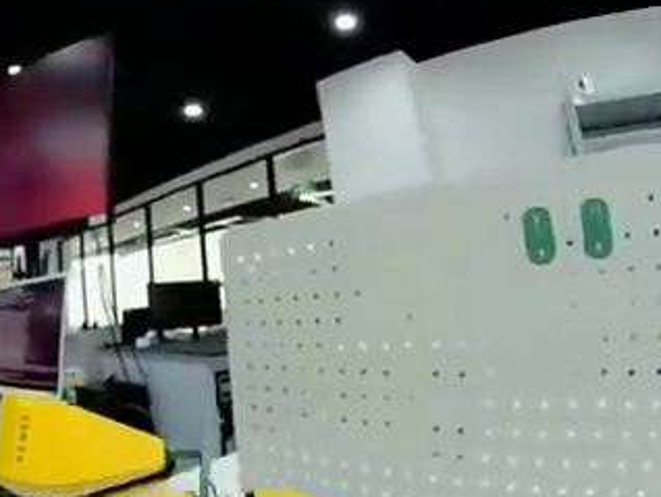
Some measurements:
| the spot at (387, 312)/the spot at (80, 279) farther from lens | the spot at (80, 279) |
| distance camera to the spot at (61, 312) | 0.66m |
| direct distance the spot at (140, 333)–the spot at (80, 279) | 3.37m |
